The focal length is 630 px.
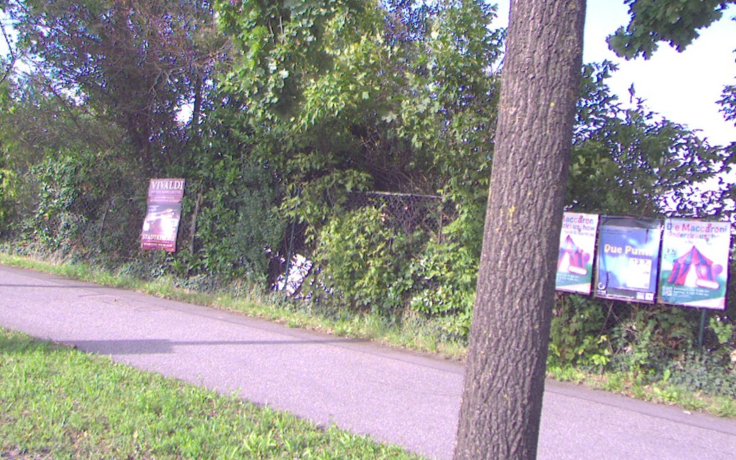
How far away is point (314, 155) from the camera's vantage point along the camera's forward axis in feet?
34.4

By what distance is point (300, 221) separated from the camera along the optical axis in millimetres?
9508

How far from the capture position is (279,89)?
4693mm

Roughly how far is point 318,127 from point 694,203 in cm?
471

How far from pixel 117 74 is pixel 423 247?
6567mm

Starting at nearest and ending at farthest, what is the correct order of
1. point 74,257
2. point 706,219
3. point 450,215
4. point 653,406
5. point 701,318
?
point 653,406 → point 706,219 → point 701,318 → point 450,215 → point 74,257

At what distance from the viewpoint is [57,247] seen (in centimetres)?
1176

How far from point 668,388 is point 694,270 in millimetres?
1205

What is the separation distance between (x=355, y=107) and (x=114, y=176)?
5.96 meters

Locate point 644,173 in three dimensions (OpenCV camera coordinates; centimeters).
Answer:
(317, -62, 745)

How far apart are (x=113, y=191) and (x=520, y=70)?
10470mm

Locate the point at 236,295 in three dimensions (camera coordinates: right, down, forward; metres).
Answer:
(-2.00, 0.96, 9.46)

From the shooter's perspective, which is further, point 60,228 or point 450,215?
point 60,228

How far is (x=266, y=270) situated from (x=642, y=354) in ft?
16.9

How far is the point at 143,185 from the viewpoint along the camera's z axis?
36.9 ft

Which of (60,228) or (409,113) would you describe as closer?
(409,113)

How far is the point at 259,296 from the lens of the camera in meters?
9.25

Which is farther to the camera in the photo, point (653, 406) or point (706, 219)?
point (706, 219)

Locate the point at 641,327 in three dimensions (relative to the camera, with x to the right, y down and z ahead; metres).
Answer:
(2.87, 0.99, 6.76)

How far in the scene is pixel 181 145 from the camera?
11566mm

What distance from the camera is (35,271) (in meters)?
11.2

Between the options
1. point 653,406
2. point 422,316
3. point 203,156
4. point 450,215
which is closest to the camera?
point 653,406

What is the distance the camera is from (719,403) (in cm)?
622
